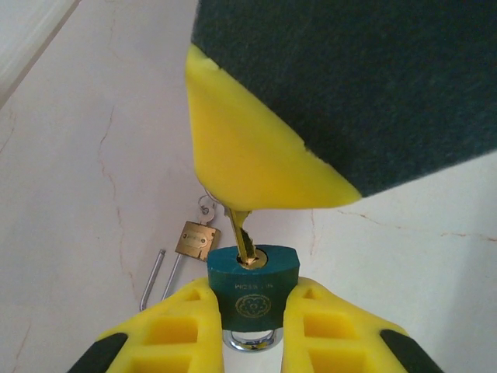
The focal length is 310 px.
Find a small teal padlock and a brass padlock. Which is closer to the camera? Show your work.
Small teal padlock: at (254, 284), depth ≈ 8.5 cm
Brass padlock: at (194, 238), depth ≈ 23.0 cm
Compare the depths: 8.5 < 23.0
Closer: small teal padlock
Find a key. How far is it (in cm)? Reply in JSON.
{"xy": [242, 243], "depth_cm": 8.8}
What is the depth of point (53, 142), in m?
0.360
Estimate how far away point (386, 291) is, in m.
0.186
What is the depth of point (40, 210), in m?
0.321
